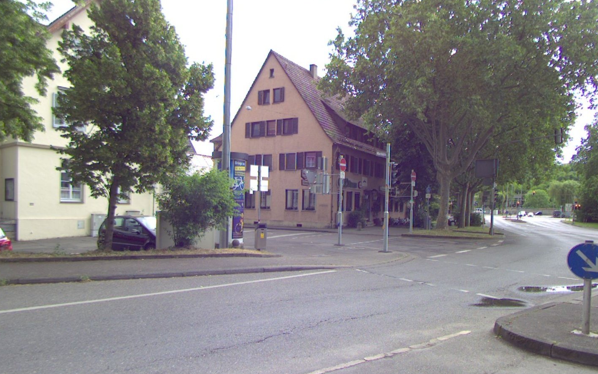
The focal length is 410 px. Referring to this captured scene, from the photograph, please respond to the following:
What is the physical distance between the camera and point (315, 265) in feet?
35.2

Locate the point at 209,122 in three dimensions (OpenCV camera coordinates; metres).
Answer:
(-2.53, -1.73, 11.77)

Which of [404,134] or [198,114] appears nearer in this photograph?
[198,114]

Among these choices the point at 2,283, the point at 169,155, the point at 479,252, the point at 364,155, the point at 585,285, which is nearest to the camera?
the point at 2,283

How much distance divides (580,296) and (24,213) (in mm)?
22621

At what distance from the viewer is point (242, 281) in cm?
815

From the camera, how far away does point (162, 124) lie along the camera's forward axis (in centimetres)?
1005

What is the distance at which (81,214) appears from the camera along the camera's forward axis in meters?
22.3

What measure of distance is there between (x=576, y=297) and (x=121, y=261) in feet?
30.5

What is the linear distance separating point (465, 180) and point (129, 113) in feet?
137

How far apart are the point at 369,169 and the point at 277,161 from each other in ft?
30.9

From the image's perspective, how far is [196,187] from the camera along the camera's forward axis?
38.4 feet

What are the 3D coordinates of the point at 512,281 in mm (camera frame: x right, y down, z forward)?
(4791, 2051, 9352)

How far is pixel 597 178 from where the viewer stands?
63.7 m

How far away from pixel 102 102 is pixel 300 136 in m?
24.6

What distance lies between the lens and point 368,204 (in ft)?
129

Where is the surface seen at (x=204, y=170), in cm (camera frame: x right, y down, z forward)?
(-276, -46, 1211)

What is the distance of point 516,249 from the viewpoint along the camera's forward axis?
57.1 ft

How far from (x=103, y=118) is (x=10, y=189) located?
12.6m

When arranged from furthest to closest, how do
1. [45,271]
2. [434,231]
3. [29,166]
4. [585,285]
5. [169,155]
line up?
[434,231] → [29,166] → [169,155] → [585,285] → [45,271]

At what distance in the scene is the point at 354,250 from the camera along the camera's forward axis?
15799mm

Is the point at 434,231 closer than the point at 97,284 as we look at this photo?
No

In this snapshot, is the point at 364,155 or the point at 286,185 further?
the point at 364,155
